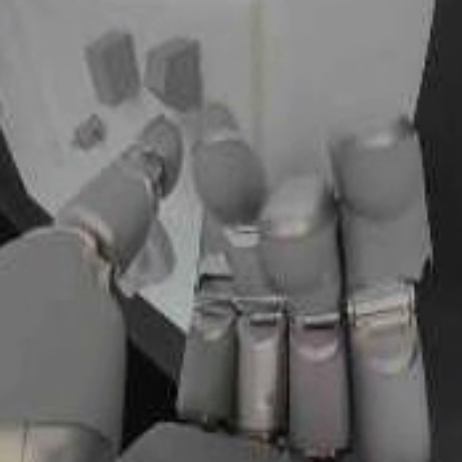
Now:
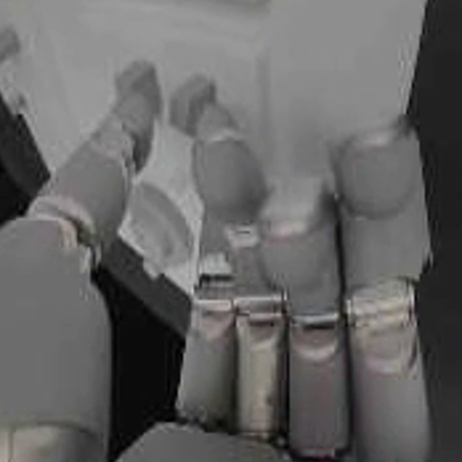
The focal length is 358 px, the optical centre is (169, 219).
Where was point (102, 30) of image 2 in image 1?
[77, 1]
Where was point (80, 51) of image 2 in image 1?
[55, 33]
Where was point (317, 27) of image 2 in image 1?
out of view
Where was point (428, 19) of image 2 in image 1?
out of view
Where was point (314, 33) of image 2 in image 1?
out of view
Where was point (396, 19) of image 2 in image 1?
out of view
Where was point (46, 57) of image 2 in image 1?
[20, 44]
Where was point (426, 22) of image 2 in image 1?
out of view
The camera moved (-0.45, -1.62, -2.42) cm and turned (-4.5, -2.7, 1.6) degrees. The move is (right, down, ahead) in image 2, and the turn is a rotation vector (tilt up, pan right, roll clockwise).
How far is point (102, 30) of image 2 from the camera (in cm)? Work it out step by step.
Same point in image 1: (77, 1)
Lens distortion: too large to triangulate
Estimated depth ≈ 17.9 cm
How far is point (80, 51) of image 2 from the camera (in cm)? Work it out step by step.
Same point in image 1: (55, 33)
Lens distortion: too large to triangulate
Estimated depth ≈ 21.4 cm
